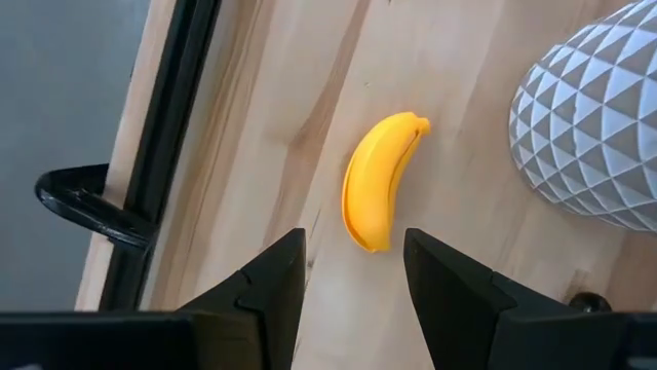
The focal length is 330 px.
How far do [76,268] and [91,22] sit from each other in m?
0.834

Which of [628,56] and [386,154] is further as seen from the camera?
[386,154]

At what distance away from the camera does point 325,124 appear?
242 millimetres

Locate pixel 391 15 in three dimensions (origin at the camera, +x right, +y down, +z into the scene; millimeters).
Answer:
(42, -120, 231)

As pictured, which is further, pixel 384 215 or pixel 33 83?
pixel 33 83

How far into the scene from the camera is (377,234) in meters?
0.219

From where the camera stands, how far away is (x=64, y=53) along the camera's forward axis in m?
1.057

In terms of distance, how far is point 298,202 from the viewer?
0.821 feet

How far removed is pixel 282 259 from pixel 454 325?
4.2cm

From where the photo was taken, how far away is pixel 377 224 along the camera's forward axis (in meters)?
0.216

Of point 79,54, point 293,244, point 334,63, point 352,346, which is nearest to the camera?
point 293,244

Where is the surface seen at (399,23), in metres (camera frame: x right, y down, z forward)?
(0.048, -0.115, 0.232)

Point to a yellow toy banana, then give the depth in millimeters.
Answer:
[379,184], 210 millimeters

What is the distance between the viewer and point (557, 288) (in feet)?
0.825

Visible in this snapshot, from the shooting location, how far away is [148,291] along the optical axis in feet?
0.822

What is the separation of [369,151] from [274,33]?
108mm

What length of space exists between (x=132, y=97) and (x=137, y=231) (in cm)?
9.2

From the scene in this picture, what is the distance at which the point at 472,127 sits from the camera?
243mm
